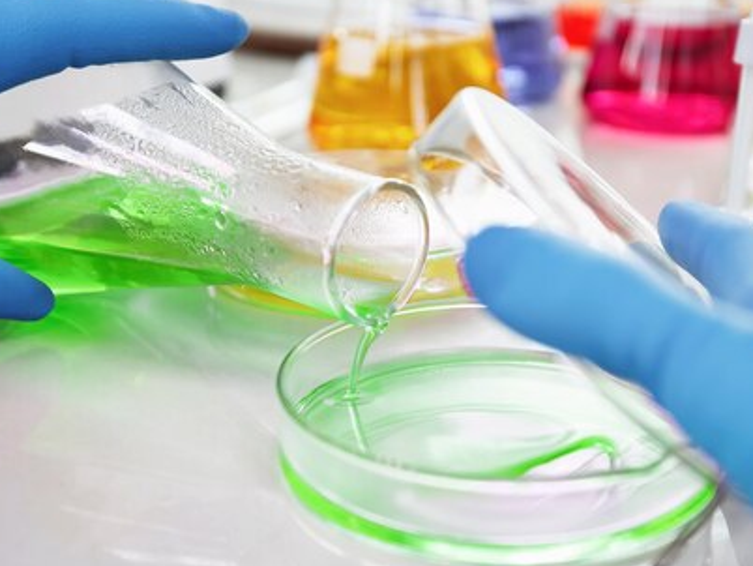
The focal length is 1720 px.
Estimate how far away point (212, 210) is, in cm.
47.7
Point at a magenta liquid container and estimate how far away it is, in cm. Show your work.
Location: (665, 70)
Edges: (587, 79), (735, 64)
Size in pixels = √((735 - 587)² + (79 - 64)²) = 149 px
Real size ≈ 6.4 cm
Distance = focal length × real size / size in pixels = 1720 × 6.4 / 149 = 73.9 cm
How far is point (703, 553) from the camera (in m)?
0.42
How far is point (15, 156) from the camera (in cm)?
49.3
